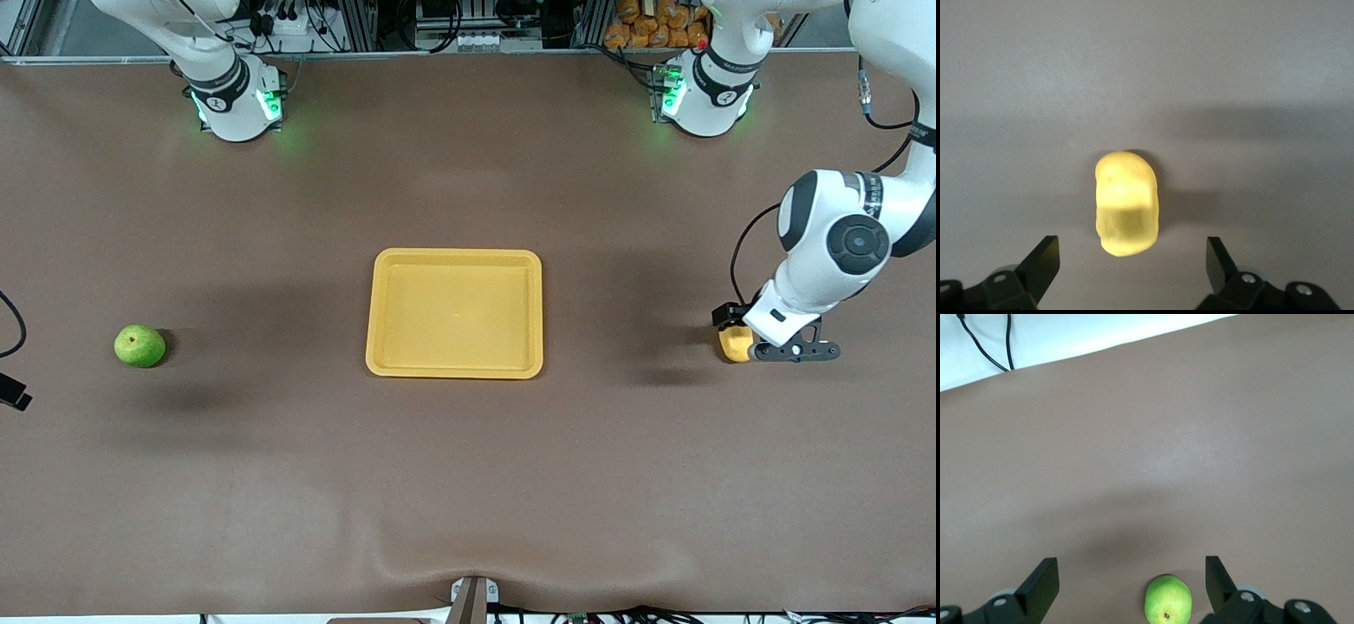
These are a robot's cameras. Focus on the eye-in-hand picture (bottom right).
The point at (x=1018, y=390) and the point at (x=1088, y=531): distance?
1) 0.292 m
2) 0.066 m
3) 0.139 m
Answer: 1
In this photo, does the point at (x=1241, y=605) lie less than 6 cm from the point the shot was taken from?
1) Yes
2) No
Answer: 2
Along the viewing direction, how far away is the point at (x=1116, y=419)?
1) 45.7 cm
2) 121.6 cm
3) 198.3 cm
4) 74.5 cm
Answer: 1
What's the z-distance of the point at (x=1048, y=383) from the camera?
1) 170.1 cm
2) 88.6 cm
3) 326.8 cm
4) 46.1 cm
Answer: 4
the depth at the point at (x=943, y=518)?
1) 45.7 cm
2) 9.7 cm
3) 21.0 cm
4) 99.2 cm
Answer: 1
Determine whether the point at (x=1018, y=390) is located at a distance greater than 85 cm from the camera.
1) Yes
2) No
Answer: 2
